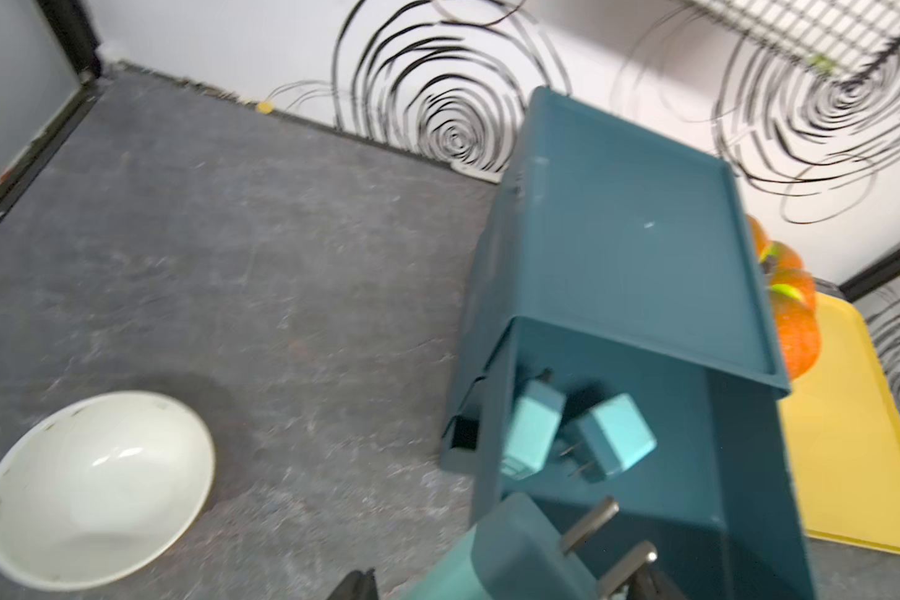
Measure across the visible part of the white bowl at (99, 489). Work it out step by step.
Actual size: about 11.5 cm
Edge pixels: (55, 413), (137, 569)
Size in the image = sqrt((137 - 55)^2 + (569 - 413)^2) = 176 px
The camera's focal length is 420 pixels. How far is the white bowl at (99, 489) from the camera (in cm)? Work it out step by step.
Distance from the camera = focal length * actual size / size in the image = 420 * 11.5 / 176 = 27.4 cm
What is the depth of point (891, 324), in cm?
72.0
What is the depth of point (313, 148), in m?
0.52
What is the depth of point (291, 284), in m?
0.43
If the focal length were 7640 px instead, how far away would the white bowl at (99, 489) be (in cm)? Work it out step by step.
Distance from the camera = focal length * actual size / size in the image = 7640 * 11.5 / 176 = 499.2 cm
